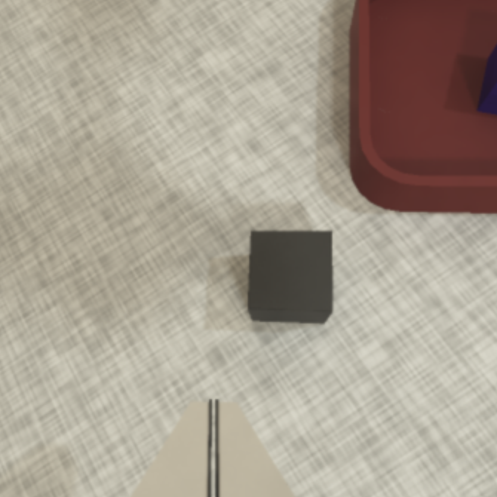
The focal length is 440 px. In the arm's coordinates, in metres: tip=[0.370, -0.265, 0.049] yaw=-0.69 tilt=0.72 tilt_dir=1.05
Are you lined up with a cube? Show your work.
Cube: pixel (290, 276)
Where the gripper would land if lowered vertically: (246, 405)
Error right in the picture ≈ 0.024 m
Error up in the picture ≈ 0.061 m
Picture right, in the arm's axes = (cos(yaw), sin(yaw)) = (cos(-0.69), sin(-0.69)) = (0.771, -0.637)
Picture up, in the arm's axes = (-sin(yaw), cos(yaw)) = (0.637, 0.771)
Move = error right × picture right + error up × picture up = 0.024 × (0.771, -0.637) + 0.061 × (0.637, 0.771) = (0.057, 0.032) m
Target = tip + move = (0.370, -0.265) + (0.057, 0.032) = (0.427, -0.233) m
Distance to move = √(0.057² + 0.032²) = 0.065 m
Lined up (within 0.02 m)? 0.065 ≥ 0.02, so no
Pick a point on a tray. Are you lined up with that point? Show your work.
Tray: pixel (444, 66)
Where the gripper would land if lowered vertically: (246, 405)
Error right in the picture ≈ 0.123 m
Error up in the picture ≈ 0.201 m
Picture right, in the arm's axes = (cos(yaw), sin(yaw)) = (cos(-0.69), sin(-0.69)) = (0.771, -0.637)
Picture up, in the arm's axes = (-sin(yaw), cos(yaw)) = (0.637, 0.771)
Move = error right × picture right + error up × picture up = 0.123 × (0.771, -0.637) + 0.201 × (0.637, 0.771) = (0.223, 0.077) m
Target = tip + move = (0.370, -0.265) + (0.223, 0.077) = (0.593, -0.188) m
Distance to move = √(0.223² + 0.077²) = 0.236 m
Lined up (within 0.02 m)? 0.236 ≥ 0.02, so no
